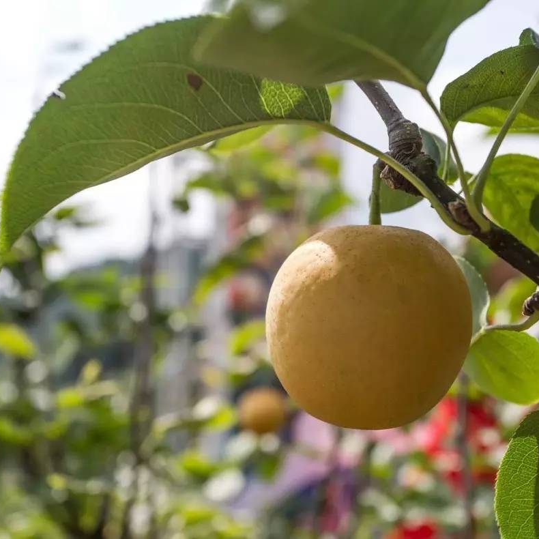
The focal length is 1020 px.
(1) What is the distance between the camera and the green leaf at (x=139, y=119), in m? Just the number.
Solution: 0.357
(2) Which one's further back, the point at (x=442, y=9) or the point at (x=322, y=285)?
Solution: point at (x=322, y=285)
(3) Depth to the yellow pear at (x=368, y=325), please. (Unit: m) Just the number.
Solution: 0.357
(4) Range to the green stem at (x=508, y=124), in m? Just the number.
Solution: 0.360
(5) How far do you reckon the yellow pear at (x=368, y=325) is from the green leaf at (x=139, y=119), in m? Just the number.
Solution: 0.107
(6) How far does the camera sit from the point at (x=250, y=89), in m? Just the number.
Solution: 0.362
